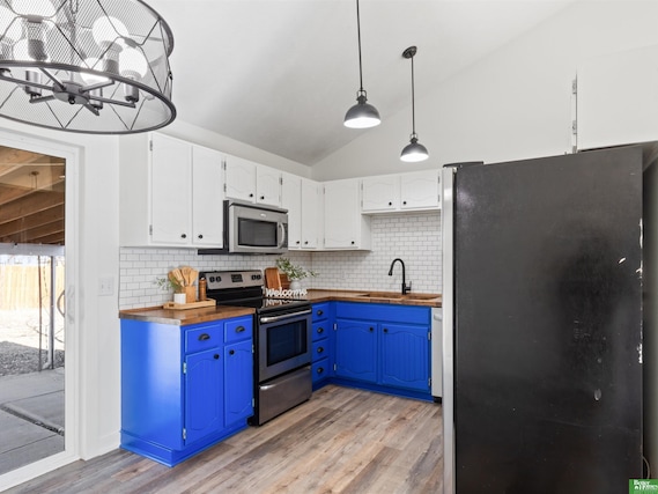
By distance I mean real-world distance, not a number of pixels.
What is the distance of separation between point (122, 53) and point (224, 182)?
7.52 feet

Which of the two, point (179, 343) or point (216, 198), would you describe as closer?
point (179, 343)

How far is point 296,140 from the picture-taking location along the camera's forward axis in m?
4.51

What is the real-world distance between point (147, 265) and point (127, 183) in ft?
2.10

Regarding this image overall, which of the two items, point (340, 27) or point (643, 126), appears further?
point (340, 27)

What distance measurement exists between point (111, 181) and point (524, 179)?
2.64 meters

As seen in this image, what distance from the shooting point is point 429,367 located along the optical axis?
375 cm

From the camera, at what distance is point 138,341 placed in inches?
111

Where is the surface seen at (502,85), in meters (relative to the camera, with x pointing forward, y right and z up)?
(4.14, 1.72, 1.61)

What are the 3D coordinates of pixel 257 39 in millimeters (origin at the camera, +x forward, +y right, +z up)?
(2930, -517, 1487)

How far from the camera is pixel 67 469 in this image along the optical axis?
256 centimetres

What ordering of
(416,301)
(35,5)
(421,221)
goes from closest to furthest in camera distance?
(35,5) < (416,301) < (421,221)

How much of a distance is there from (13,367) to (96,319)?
0.52 metres

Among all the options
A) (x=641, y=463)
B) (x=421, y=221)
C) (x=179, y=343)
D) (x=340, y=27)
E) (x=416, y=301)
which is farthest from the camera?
(x=421, y=221)

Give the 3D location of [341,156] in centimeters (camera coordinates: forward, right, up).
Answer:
(501, 15, 110)

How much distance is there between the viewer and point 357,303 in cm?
413

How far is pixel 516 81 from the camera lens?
13.4 feet

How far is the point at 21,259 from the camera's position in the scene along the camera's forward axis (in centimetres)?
250

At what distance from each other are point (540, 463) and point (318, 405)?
2.29 meters

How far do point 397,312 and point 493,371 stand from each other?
2.19 meters

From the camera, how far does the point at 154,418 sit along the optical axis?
272 cm

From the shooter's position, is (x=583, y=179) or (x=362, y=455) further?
(x=362, y=455)

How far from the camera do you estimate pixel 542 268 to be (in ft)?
5.39
